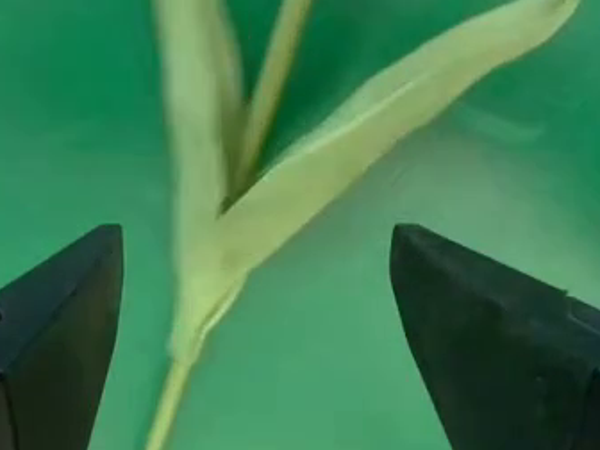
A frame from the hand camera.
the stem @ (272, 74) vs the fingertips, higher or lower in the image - Higher
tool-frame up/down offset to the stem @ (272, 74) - Up by 3.0 cm
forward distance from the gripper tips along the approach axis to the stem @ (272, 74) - 1.7 cm
